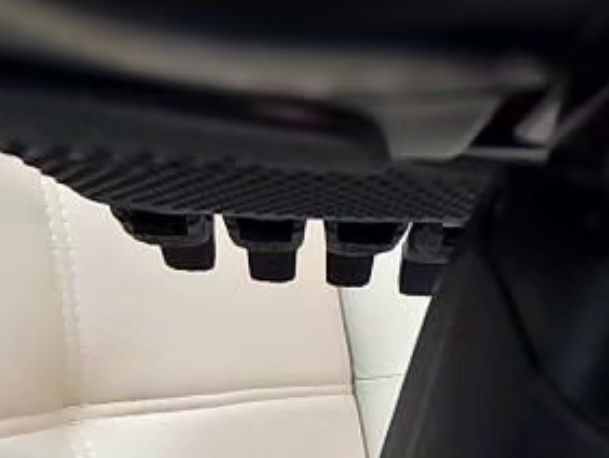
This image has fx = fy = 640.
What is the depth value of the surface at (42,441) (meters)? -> 0.304 meters
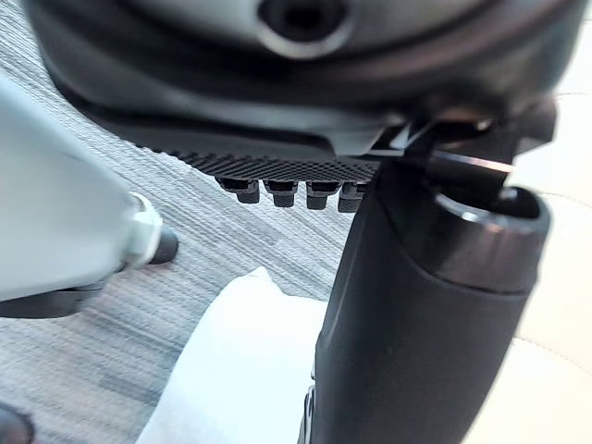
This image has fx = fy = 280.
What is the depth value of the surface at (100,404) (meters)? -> 0.481 meters
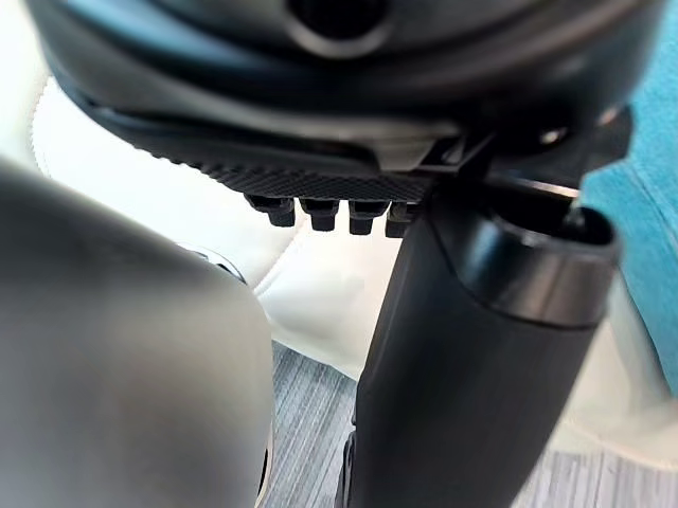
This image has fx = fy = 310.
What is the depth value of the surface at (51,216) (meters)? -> 0.073 meters
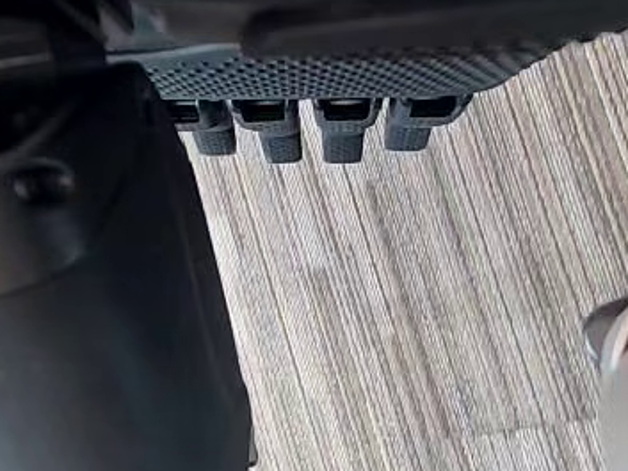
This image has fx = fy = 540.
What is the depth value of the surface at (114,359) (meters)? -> 0.059 meters
